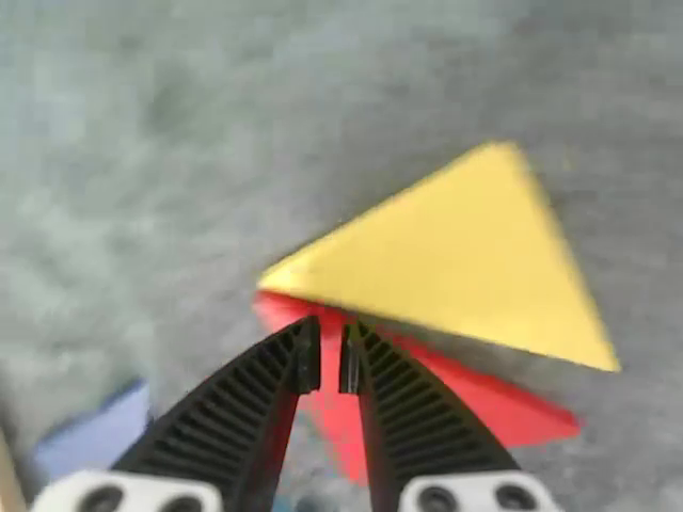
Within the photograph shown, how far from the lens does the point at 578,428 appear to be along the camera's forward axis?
141 mm

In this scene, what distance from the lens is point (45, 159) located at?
0.123m

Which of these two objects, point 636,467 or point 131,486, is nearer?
point 131,486

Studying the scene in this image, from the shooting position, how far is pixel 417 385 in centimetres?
9.9

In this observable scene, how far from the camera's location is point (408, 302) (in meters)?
0.131

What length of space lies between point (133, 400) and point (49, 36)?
0.102 meters

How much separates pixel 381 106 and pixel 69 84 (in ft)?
0.245

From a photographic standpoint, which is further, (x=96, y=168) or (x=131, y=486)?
(x=96, y=168)

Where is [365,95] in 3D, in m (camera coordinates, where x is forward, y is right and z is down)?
(0.115, 0.007, -0.037)

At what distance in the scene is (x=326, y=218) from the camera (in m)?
0.126

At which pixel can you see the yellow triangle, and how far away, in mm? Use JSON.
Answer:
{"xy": [459, 257], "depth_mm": 126}

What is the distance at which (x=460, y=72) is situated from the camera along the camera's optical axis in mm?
112

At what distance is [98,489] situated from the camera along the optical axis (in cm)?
7.2

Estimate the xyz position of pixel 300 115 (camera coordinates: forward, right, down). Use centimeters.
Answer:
(11.7, -0.9, -3.2)

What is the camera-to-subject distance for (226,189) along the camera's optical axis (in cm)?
12.4

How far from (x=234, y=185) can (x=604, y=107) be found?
0.091 meters

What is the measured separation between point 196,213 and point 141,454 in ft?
0.208

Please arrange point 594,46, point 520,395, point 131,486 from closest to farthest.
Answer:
point 131,486, point 594,46, point 520,395
